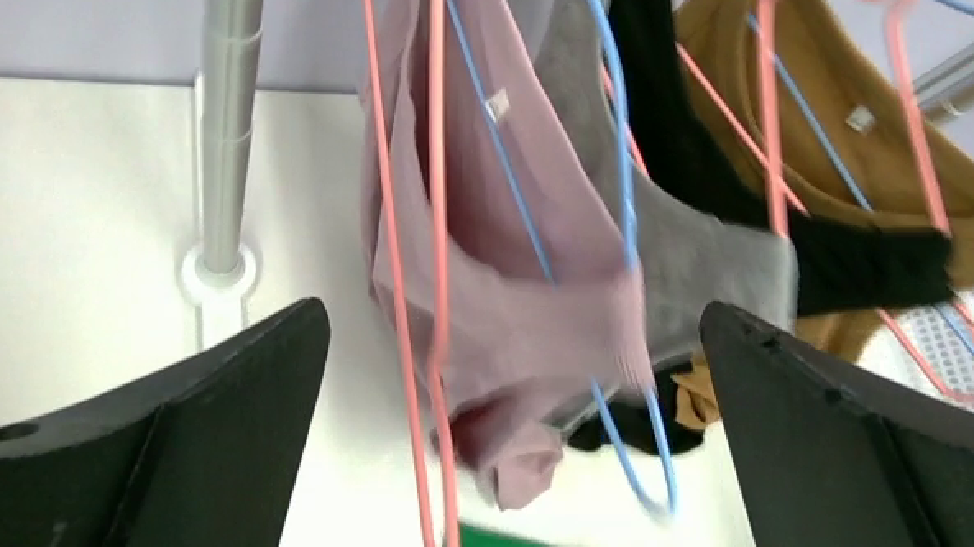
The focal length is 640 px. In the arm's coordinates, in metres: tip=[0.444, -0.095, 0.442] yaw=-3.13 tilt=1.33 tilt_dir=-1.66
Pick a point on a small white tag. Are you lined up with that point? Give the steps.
Small white tag: pixel (859, 119)
Spot straight below the gripper: (316, 469)
Error right in the image ≈ 0.281 m
Error up in the image ≈ 0.203 m
Image right, in the arm's axes = (cos(yaw), sin(yaw)) = (cos(-3.13), sin(-3.13)) = (-1.000, -0.012)
Image up, in the arm's axes = (-sin(yaw), cos(yaw)) = (0.012, -1.000)
Move = error right × image right + error up × image up = 0.281 × (-1.000, -0.012) + 0.203 × (0.012, -1.000) = (-0.279, -0.206) m
New position = tip + move = (0.444, -0.095) + (-0.279, -0.206) = (0.165, -0.301) m
Length of the move = √((-0.279)² + (-0.206)²) = 0.347 m
Lined up (within 0.02 m)? 0.347 ≥ 0.02, so no
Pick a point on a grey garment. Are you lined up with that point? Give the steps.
Grey garment: pixel (698, 258)
Spot straight below the gripper: (316, 469)
Error right in the image ≈ 0.136 m
Error up in the image ≈ 0.077 m
Image right, in the arm's axes = (cos(yaw), sin(yaw)) = (cos(-3.13), sin(-3.13)) = (-1.000, -0.012)
Image up, in the arm's axes = (-sin(yaw), cos(yaw)) = (0.012, -1.000)
Move = error right × image right + error up × image up = 0.136 × (-1.000, -0.012) + 0.077 × (0.012, -1.000) = (-0.135, -0.079) m
New position = tip + move = (0.444, -0.095) + (-0.135, -0.079) = (0.309, -0.174) m
Length of the move = √((-0.135)² + (-0.079)²) = 0.156 m
Lined up (within 0.02 m)? 0.156 ≥ 0.02, so no
